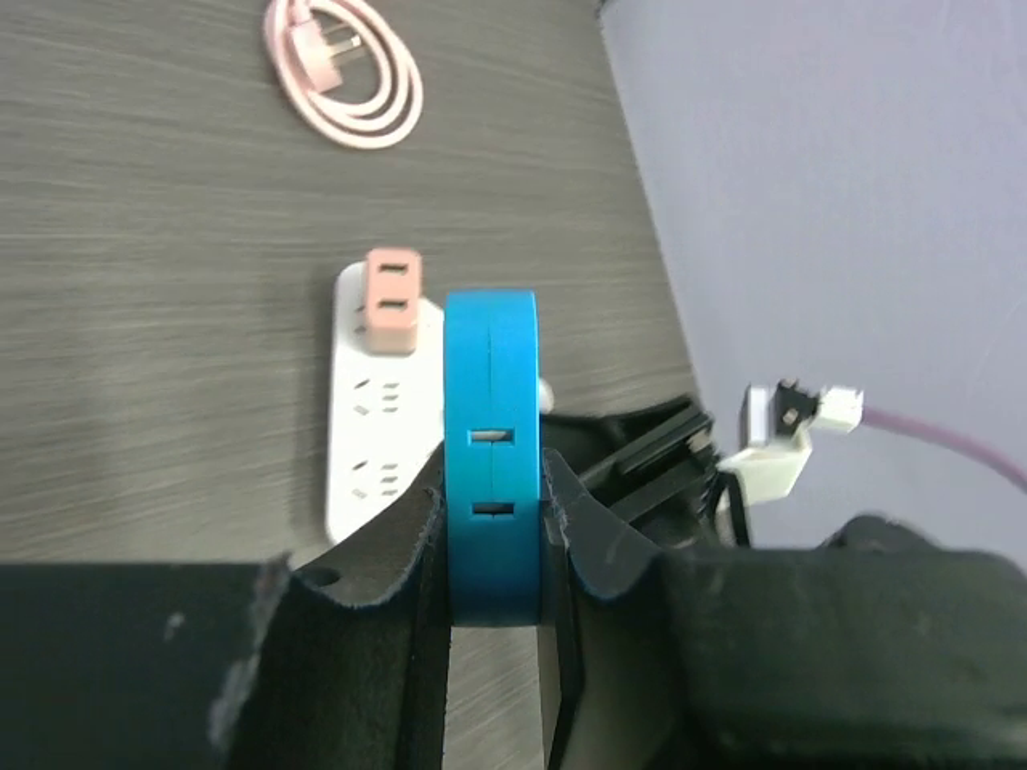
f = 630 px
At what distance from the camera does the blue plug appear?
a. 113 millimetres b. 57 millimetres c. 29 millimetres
a
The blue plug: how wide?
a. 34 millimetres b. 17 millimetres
b
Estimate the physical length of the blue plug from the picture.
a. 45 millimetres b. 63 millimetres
b
